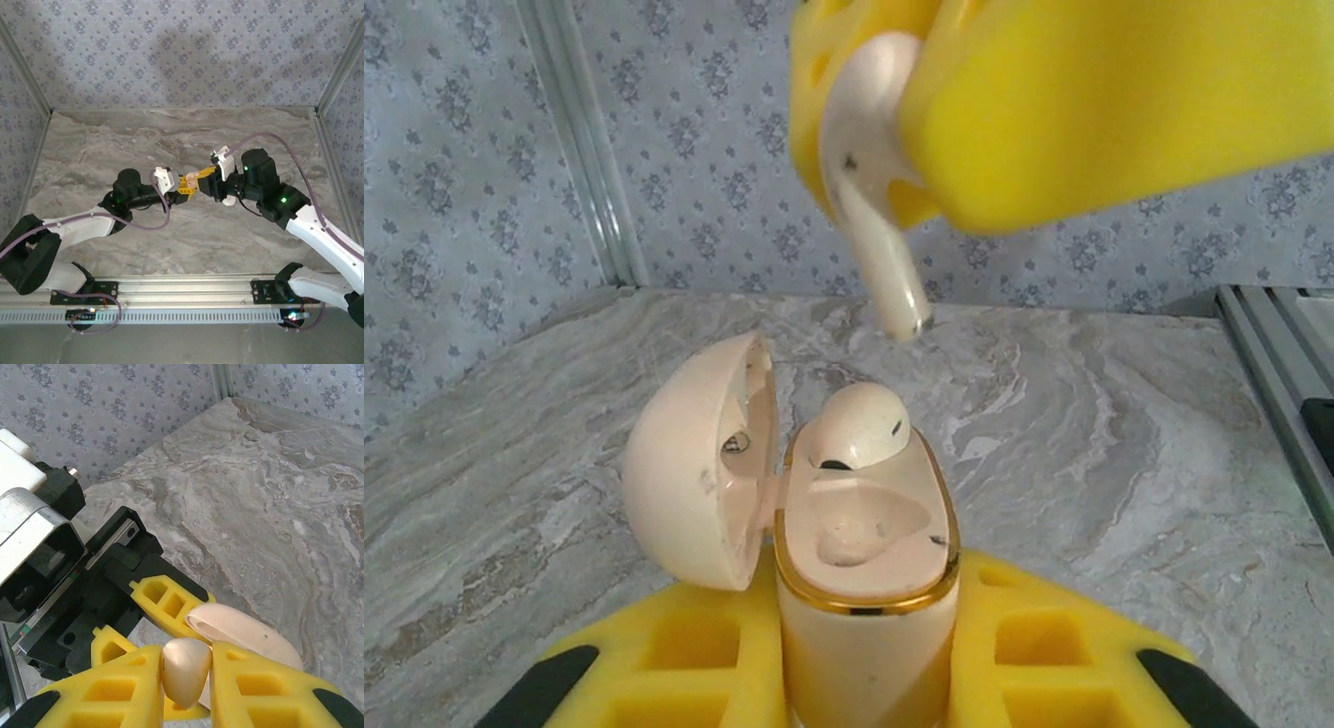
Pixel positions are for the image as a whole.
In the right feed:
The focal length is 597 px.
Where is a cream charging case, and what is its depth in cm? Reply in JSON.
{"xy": [864, 606], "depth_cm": 6.0}
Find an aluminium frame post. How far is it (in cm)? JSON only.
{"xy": [591, 151], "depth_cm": 72.8}
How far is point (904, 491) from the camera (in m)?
0.075
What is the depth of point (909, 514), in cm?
7.2
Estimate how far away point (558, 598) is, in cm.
34.7
